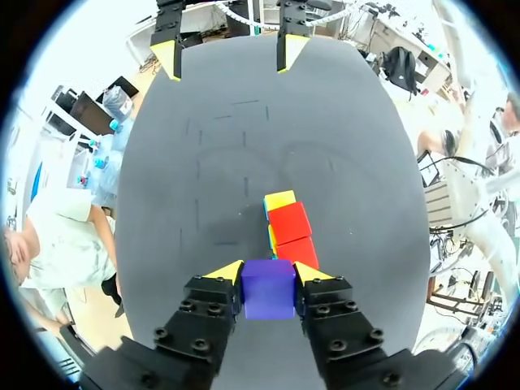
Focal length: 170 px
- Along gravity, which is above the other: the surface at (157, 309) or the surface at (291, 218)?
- The surface at (291, 218) is higher.
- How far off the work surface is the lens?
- The camera is at 26.0 cm.
